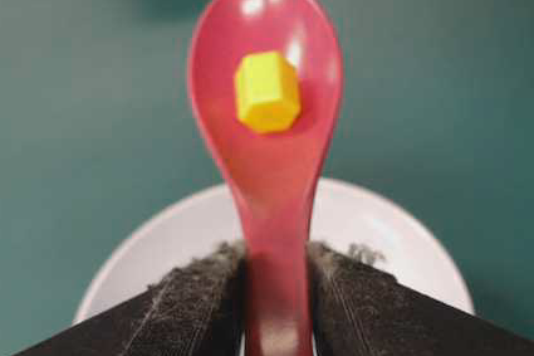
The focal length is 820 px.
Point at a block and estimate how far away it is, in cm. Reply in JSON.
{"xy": [269, 91], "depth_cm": 15.3}
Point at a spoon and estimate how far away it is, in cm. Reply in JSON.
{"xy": [270, 144], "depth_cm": 15.8}
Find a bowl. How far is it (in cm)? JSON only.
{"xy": [392, 238], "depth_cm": 33.0}
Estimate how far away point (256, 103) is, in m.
0.152
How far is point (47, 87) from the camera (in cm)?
48.4
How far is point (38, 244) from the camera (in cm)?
42.0
